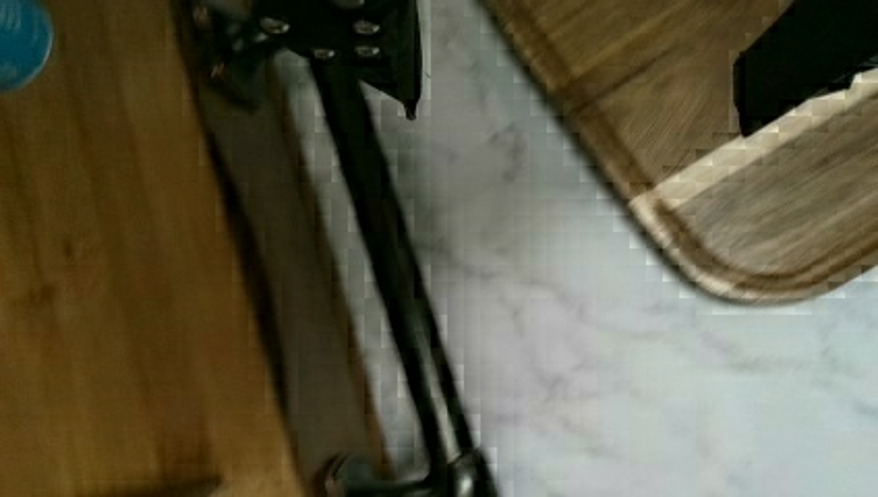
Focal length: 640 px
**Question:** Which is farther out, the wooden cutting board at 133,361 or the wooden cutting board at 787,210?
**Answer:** the wooden cutting board at 787,210

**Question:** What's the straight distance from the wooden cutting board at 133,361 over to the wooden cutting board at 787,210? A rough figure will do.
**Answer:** roughly 31 cm

